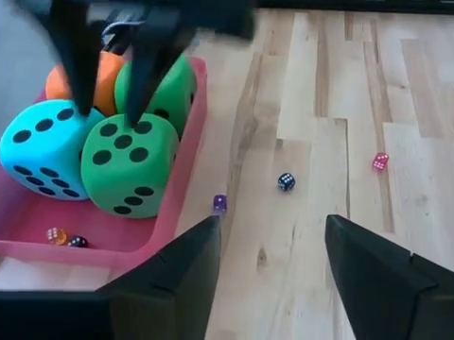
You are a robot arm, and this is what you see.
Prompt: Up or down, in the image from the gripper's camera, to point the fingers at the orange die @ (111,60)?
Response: up

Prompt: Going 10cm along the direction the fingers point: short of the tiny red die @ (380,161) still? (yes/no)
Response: yes

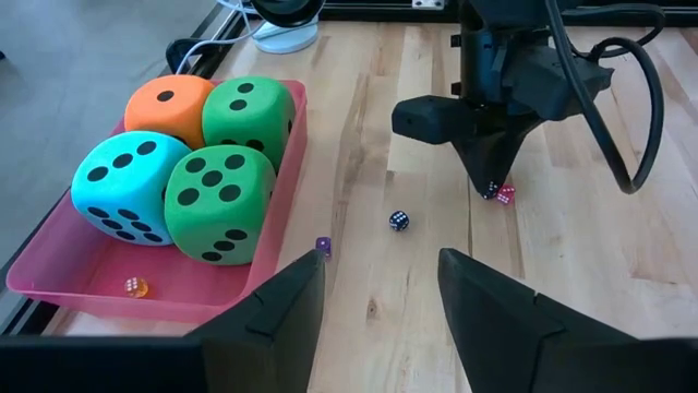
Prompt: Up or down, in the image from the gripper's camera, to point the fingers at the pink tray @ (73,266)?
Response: down

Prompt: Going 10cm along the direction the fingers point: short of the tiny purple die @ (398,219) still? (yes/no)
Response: yes

